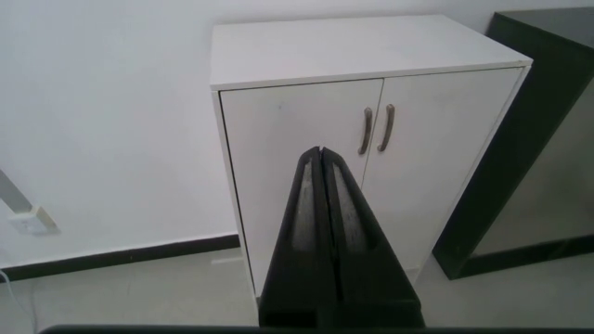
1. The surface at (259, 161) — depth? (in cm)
Roughly 53.9 centimetres from the viewpoint.
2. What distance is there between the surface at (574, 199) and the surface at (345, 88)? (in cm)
~90.7 centimetres
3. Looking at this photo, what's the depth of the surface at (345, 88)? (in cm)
I'd say 48.3 centimetres.
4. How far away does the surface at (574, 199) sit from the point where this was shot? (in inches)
The camera is 36.2 inches from the surface at (574, 199).
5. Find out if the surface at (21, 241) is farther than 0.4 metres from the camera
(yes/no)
yes
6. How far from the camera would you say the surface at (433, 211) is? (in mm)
788 millimetres.
